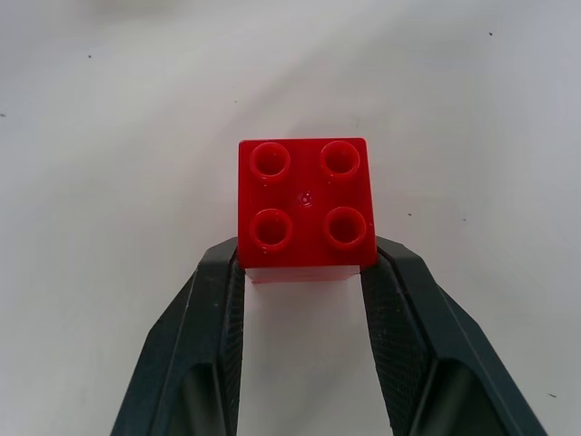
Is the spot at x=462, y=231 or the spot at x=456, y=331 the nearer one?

spot at x=456, y=331

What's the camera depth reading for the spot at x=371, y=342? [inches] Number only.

3

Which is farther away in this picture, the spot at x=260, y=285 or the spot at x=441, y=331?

spot at x=260, y=285

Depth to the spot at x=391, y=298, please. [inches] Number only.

3

